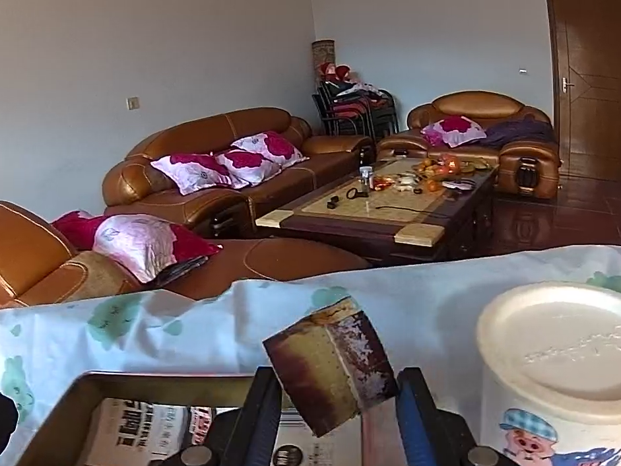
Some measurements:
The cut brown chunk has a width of 3 centimetres.
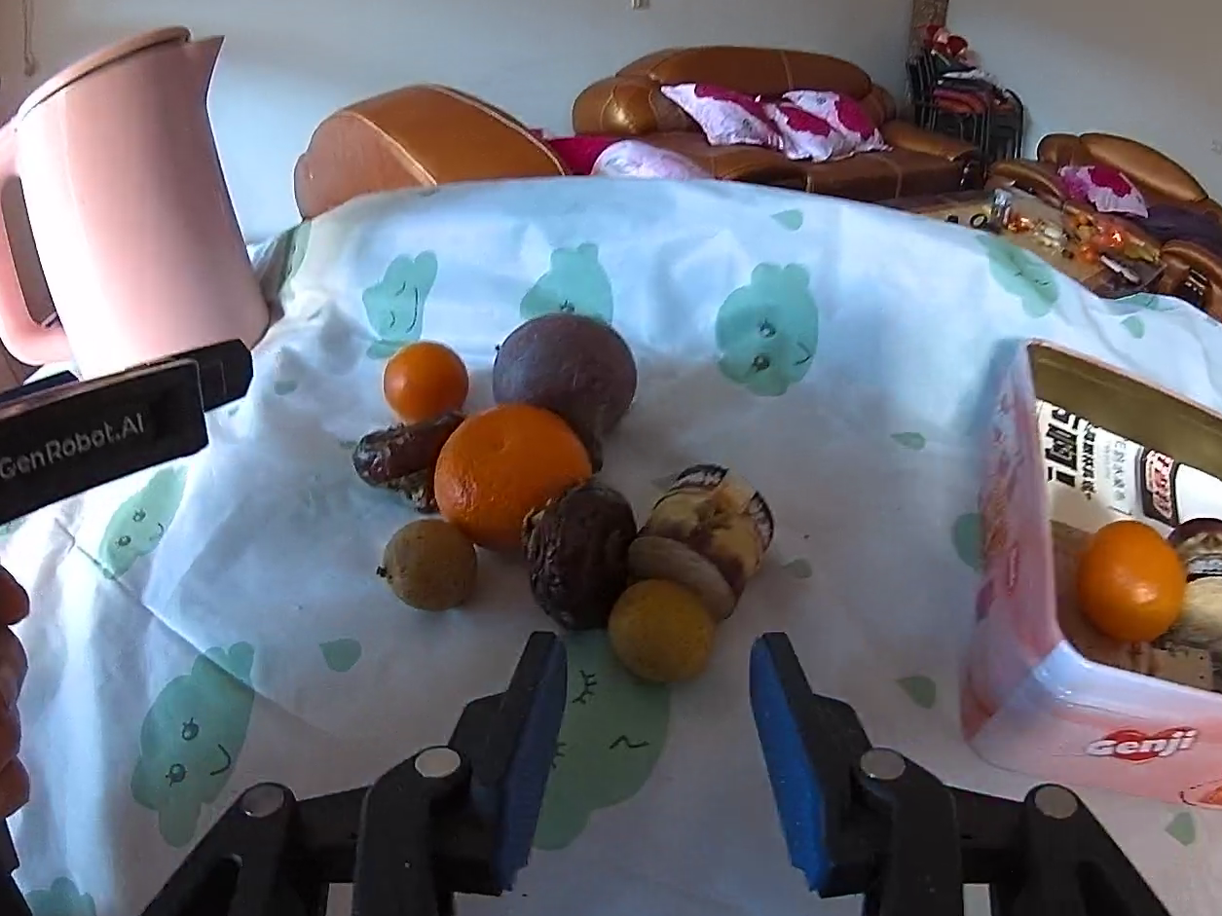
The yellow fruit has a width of 3 centimetres.
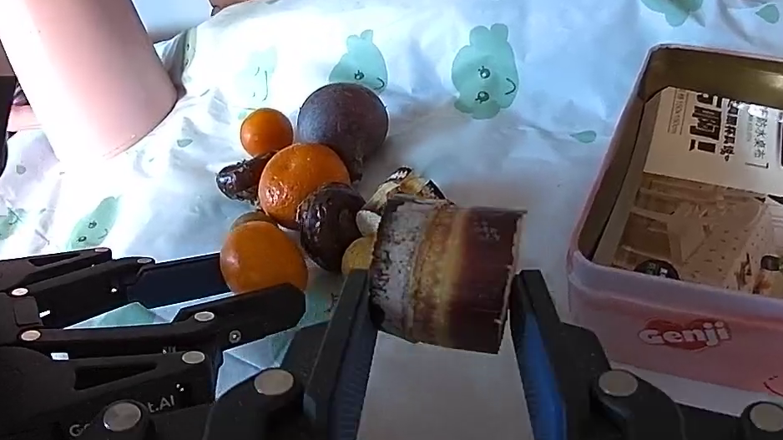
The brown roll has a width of 3 centimetres.
